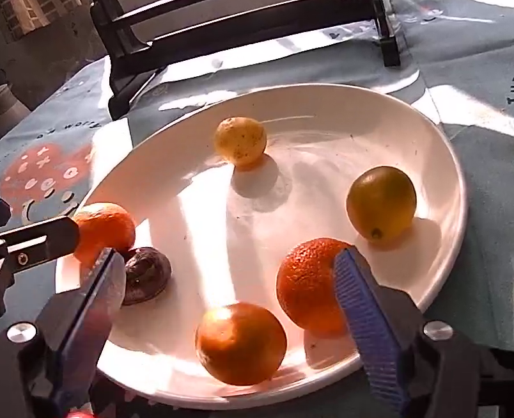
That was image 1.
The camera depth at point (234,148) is 28.1 cm.
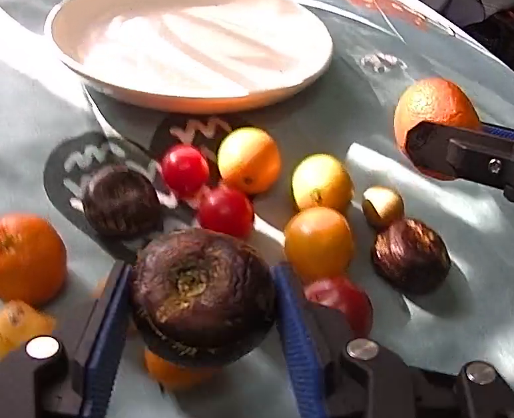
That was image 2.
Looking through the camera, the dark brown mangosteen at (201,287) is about 10.7 cm away.
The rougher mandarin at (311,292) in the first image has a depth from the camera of 16.6 cm.
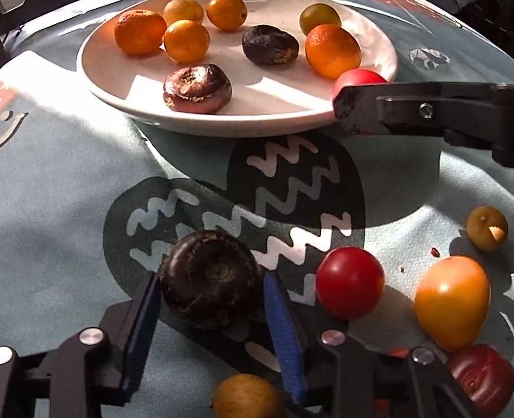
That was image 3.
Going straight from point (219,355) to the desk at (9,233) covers 14.1 cm.
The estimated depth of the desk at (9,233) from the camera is 14.1 cm.
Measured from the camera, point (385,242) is 15.4 cm away.
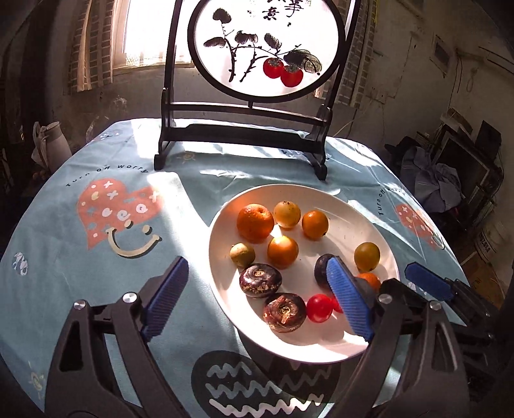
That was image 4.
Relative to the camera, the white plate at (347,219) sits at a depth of 30.0 cm.
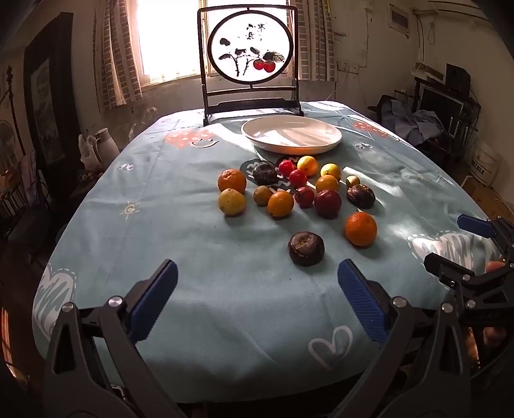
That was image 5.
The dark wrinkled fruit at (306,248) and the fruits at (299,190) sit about 10.0 cm from each other.
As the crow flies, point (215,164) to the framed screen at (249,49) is 48.4 cm.
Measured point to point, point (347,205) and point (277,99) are 55.9 cm apart.
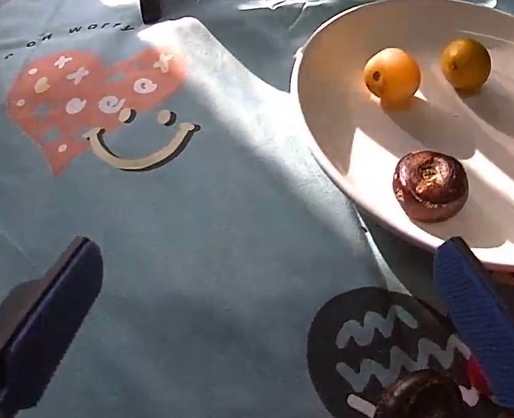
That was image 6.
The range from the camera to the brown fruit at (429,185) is 20.6 cm.
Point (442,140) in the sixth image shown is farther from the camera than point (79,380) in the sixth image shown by 6.3 cm.
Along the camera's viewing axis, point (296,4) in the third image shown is 28.5 cm out.
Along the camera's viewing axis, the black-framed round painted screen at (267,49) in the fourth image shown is 28.7 cm out.
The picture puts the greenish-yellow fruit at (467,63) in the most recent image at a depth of 25.7 cm.
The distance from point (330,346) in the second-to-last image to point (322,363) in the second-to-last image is 1.7 cm.
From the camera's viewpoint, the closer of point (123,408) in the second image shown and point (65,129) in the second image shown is point (123,408) in the second image shown.
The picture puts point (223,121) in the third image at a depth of 14.5 cm.
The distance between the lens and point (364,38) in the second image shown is 40.0 cm.
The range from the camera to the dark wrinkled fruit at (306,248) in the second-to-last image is 20.8 cm.
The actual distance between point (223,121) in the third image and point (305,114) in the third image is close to 4.1 cm.
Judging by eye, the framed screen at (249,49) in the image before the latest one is 53.7 cm from the camera.
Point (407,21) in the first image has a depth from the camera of 42.0 cm.
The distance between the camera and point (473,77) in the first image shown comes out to 28.5 cm.
